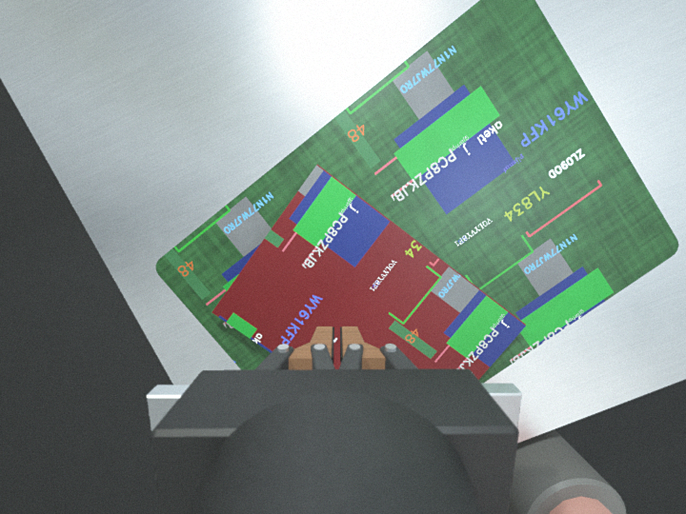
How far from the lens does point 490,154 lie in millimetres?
223

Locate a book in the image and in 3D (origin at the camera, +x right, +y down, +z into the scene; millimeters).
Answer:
[362,286], at (15, 24, 222)

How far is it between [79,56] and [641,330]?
50.8 cm

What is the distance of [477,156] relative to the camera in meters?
0.223

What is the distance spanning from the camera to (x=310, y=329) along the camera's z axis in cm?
22.7

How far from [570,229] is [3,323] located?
1854mm

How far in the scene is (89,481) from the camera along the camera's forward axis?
49.49 inches

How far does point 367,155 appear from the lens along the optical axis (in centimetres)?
22.3

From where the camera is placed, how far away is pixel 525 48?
0.696 ft

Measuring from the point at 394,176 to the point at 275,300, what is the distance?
0.137m

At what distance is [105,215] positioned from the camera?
0.229 metres

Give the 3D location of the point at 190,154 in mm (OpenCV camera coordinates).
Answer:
(-121, -81, 223)

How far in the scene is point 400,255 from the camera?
21.9 cm

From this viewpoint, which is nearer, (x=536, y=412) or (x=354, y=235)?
(x=354, y=235)

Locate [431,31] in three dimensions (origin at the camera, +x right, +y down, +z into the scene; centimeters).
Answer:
(6.6, -16.9, 21.1)

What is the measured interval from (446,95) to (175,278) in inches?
10.36

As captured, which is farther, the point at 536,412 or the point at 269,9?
the point at 536,412
